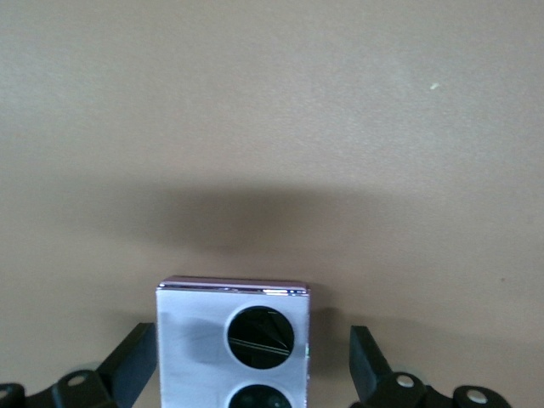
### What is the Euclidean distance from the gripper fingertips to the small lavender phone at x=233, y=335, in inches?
0.5 in

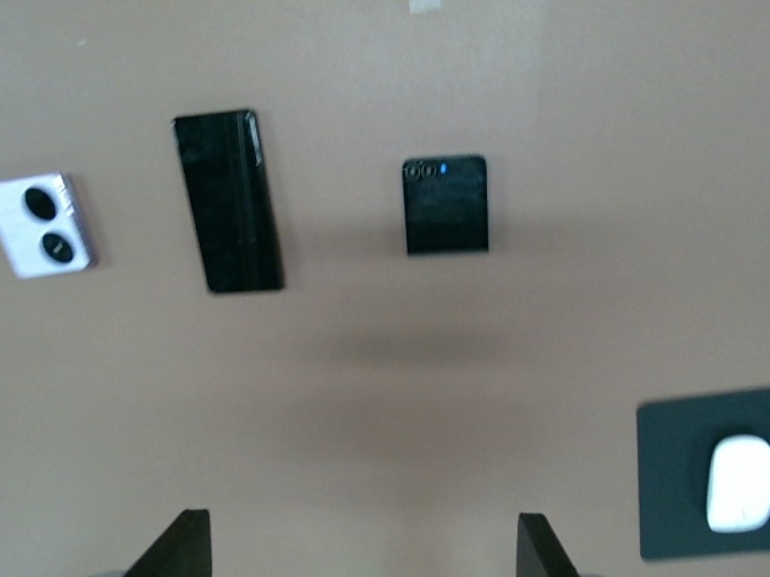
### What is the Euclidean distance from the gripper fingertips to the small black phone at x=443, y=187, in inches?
13.1 in

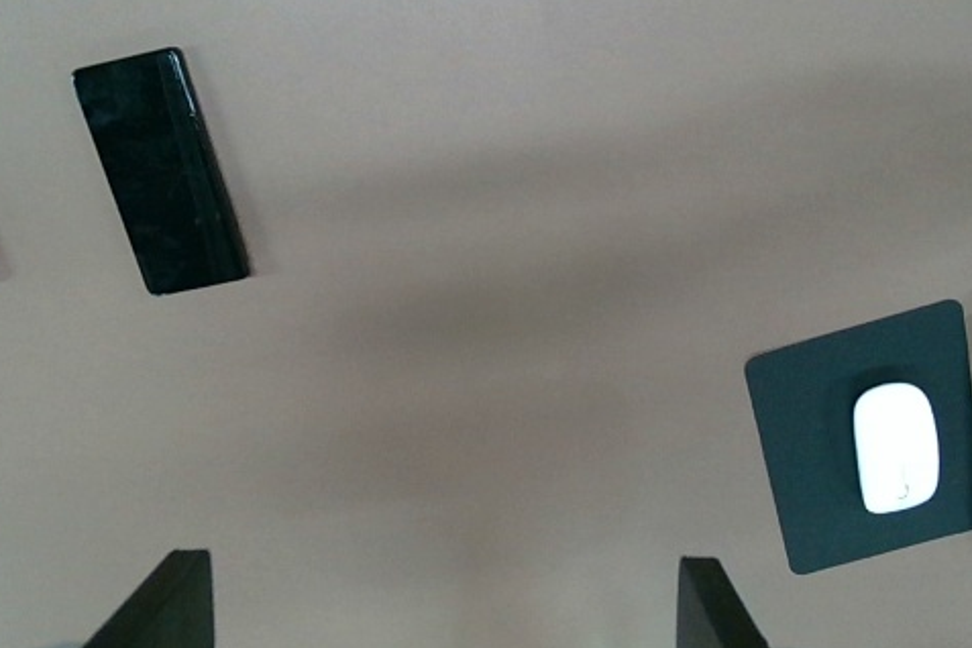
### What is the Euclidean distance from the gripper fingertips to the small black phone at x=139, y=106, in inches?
17.3 in

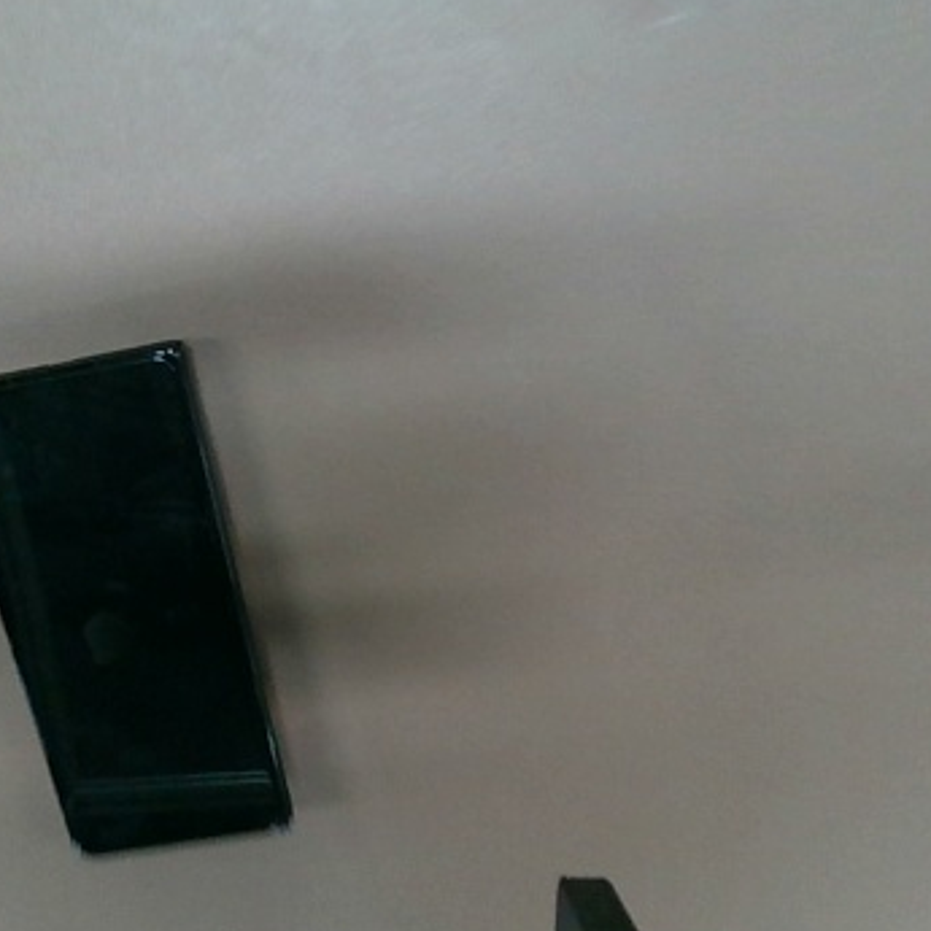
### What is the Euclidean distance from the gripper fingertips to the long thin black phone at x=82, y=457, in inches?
6.3 in

